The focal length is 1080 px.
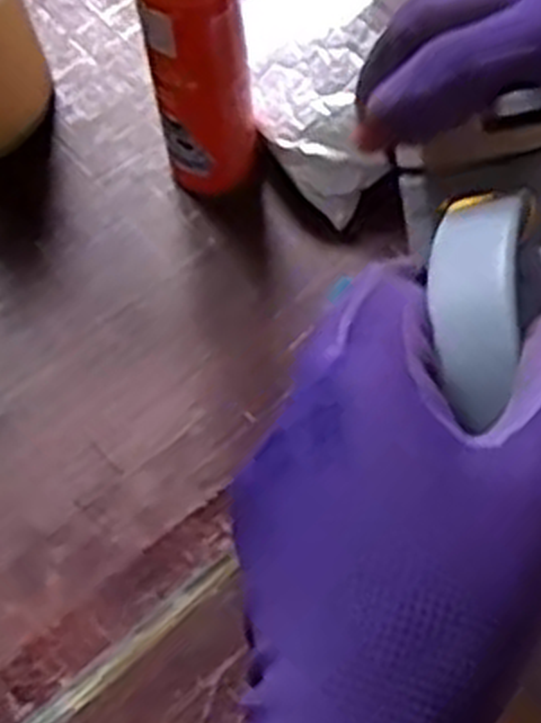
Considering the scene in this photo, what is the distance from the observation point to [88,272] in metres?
0.76

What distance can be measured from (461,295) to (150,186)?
1.783ft

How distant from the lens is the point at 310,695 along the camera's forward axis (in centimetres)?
23.2

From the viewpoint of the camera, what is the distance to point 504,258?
0.921 feet

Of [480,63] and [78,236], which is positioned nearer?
[480,63]

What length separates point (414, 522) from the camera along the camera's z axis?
0.24m

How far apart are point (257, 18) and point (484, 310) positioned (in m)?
0.61

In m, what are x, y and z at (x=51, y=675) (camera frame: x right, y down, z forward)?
(-0.125, 0.180, 0.637)

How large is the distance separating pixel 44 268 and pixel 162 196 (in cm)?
9.9

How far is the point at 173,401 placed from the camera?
0.71 m

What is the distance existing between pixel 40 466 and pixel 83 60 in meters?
0.34

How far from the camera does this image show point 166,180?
793 mm

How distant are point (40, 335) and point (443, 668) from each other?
0.55 meters

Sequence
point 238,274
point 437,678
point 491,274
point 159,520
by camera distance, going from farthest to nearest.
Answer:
1. point 238,274
2. point 159,520
3. point 491,274
4. point 437,678

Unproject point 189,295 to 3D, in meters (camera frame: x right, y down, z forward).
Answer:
(-0.055, -0.045, 0.749)

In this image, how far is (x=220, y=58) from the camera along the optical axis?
0.68 m

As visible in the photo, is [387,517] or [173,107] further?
[173,107]

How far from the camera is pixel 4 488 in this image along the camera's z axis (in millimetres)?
693

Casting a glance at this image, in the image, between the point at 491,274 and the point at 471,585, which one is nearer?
the point at 471,585

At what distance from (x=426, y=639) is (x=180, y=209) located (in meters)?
0.59

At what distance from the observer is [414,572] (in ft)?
0.76

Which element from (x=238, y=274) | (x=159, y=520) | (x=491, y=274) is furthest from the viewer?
(x=238, y=274)

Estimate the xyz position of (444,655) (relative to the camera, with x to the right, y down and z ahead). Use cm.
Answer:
(3.7, 6.2, 22.8)
